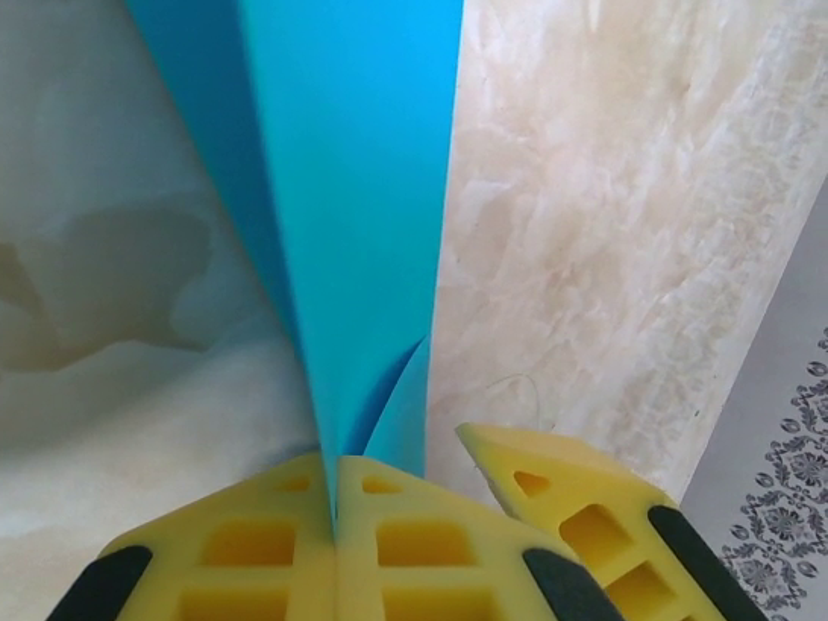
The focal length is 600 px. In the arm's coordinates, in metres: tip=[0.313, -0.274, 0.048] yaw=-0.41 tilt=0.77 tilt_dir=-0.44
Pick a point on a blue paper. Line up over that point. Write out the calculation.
Blue paper: at (352, 125)
Where the gripper would land: (217, 386)
Gap right in the image ~ 0.029 m
Gap up in the image ~ 0.047 m
Image right, in the arm's axes = (cos(yaw), sin(yaw)) = (cos(-0.41), sin(-0.41)) = (0.917, -0.399)
Image up, in the arm's axes = (-sin(yaw), cos(yaw)) = (0.399, 0.917)
Move = gap right * image right + gap up * image up = 0.029 * (0.917, -0.399) + 0.047 * (0.399, 0.917) = (0.045, 0.032) m
New position = tip + move = (0.313, -0.274) + (0.045, 0.032) = (0.358, -0.242) m
Distance to move = sqrt(0.045**2 + 0.032**2) = 0.055 m
Lined up before the move (within 0.02 m)? 0.055 >= 0.02, so no
